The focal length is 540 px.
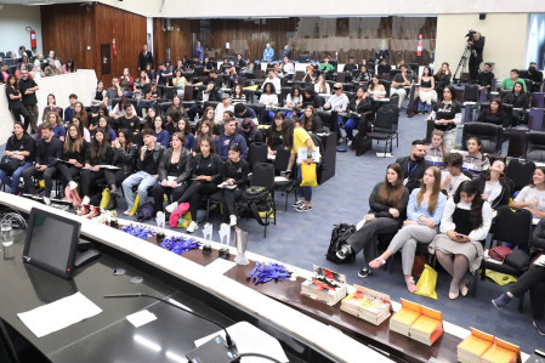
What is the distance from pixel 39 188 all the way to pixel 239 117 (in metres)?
3.57

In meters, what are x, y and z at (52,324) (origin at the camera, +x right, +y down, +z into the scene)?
(-1.05, 0.68, 2.52)

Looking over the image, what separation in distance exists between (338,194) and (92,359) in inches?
245

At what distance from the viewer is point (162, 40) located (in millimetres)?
20177

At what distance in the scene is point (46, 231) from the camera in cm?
319

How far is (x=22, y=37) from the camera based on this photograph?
54.5ft

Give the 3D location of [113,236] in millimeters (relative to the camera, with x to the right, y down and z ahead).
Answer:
(-1004, 342, 3333)

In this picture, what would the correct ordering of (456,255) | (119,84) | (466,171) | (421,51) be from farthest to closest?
(421,51)
(119,84)
(466,171)
(456,255)

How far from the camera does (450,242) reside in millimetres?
5315

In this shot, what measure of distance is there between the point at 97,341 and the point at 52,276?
0.82 meters

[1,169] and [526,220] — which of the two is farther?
[1,169]

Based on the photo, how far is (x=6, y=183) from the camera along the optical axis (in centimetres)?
738

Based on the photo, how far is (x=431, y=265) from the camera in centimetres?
546

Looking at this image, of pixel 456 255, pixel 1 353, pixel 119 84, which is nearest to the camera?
pixel 1 353

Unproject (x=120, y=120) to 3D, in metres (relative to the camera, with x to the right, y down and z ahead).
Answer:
(-2.75, -1.10, 9.54)

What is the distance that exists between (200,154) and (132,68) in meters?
12.6

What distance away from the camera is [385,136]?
34.1 ft

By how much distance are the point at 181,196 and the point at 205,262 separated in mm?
3049

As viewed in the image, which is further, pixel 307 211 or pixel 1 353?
pixel 307 211

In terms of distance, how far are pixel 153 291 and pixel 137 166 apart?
5.01 meters

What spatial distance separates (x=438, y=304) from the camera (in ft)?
16.9

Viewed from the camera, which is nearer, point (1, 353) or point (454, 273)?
point (1, 353)

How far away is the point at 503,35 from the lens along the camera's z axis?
15650mm
